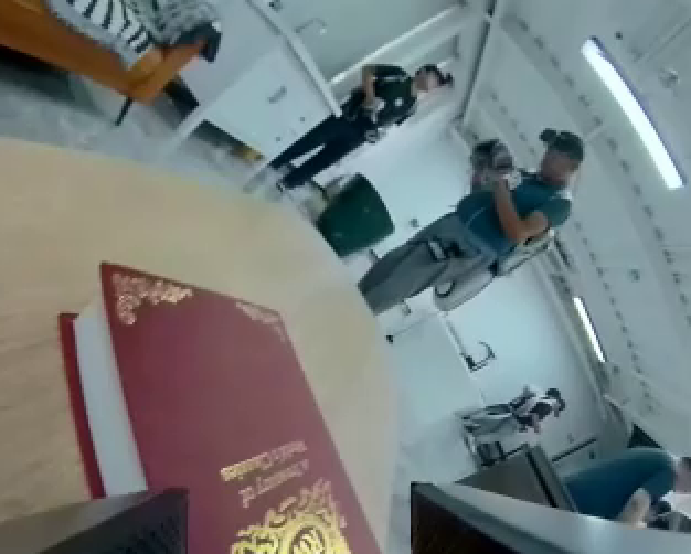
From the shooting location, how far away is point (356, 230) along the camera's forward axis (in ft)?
10.761

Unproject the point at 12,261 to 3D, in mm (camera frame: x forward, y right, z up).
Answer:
(140, -191, 16)

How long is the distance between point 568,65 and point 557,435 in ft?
17.208

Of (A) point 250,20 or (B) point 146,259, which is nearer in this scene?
(B) point 146,259

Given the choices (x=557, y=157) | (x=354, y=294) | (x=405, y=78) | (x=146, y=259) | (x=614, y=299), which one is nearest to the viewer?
(x=146, y=259)

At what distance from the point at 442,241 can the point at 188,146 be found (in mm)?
1421

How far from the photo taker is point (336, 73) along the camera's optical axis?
304.7 centimetres

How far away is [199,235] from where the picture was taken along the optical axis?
0.348 metres

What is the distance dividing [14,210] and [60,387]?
12.4 cm

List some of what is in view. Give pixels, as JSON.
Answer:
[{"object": "red hardcover book", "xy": [241, 480]}]

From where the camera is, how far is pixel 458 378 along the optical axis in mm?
2755

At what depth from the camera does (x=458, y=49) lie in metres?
3.715

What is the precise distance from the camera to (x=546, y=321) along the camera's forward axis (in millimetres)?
4790

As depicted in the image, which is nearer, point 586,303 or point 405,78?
point 405,78

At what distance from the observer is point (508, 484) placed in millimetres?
1311

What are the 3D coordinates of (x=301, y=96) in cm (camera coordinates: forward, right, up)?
(199.3, -25.4, 114.7)

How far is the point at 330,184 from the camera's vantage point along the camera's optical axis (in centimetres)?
509.8

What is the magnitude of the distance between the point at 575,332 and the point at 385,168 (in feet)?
12.778
